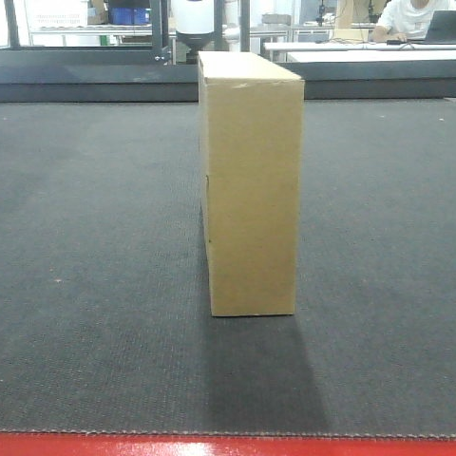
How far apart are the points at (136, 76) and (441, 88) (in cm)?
66.5
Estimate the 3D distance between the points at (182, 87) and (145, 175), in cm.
47.9
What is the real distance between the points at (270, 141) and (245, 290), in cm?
9.6
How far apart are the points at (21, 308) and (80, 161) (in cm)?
38.4
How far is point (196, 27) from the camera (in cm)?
288.7
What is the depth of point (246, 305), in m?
0.30
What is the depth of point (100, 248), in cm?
42.3
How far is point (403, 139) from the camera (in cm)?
75.6
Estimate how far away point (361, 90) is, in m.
1.02
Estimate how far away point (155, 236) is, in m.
0.44
